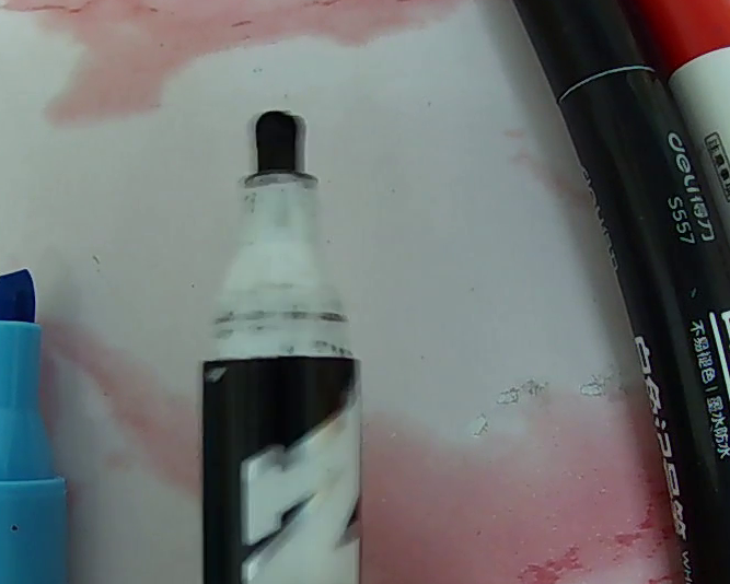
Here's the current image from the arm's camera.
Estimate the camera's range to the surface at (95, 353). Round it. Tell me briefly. Depth: 0.09 meters.
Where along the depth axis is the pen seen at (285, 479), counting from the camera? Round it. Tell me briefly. The pen seen at (285, 479) sits about 0.06 meters away.
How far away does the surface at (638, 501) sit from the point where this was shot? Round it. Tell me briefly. It's 0.09 meters away.
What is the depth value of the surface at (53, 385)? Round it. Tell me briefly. Around 0.09 meters.
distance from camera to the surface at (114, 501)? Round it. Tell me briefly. The depth is 0.09 meters.
